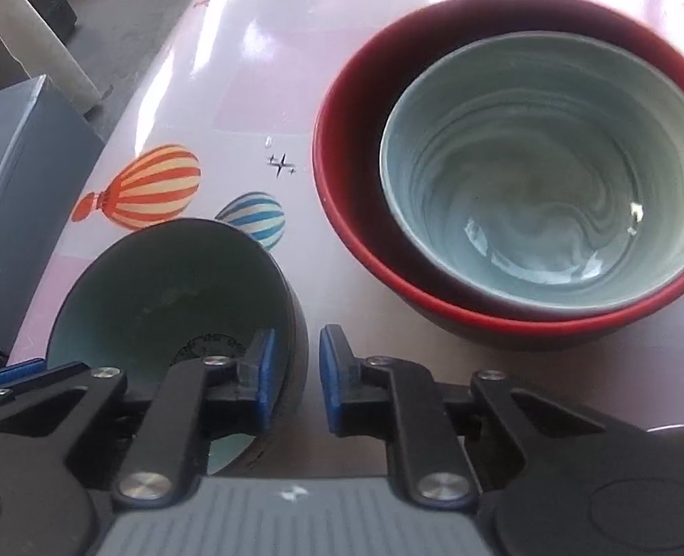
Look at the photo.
I want to know how far the pale green bowl located at (552, 185) is from the grey box located at (29, 171). 591 millimeters.
What depth does the camera see the grey box located at (29, 171) at? 545 millimeters.
need distance pixel (320, 13) to pixel (443, 238) 258 millimeters.
500 millimeters: is the pale green bowl located at (552, 185) farther than that from the camera? No.
